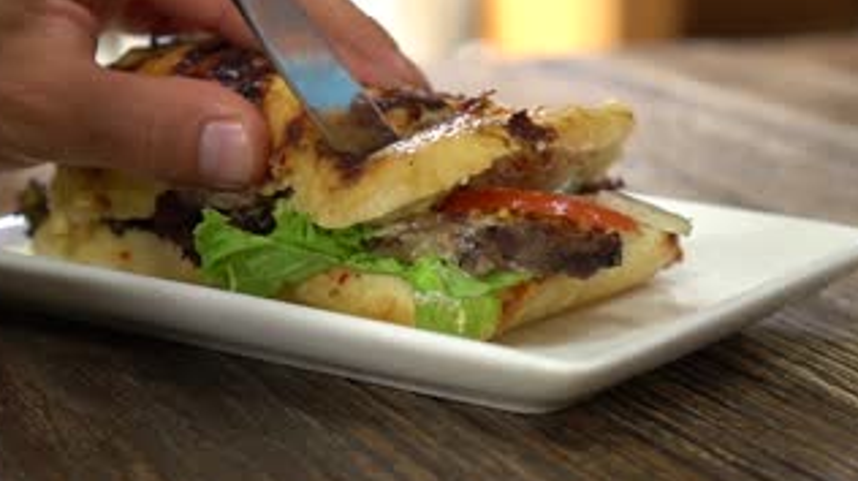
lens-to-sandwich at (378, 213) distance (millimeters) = 712
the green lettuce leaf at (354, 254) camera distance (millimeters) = 726
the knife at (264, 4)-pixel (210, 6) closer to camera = knife at (264, 4)
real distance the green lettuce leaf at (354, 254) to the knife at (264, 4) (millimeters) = 72
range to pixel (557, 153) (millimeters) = 744
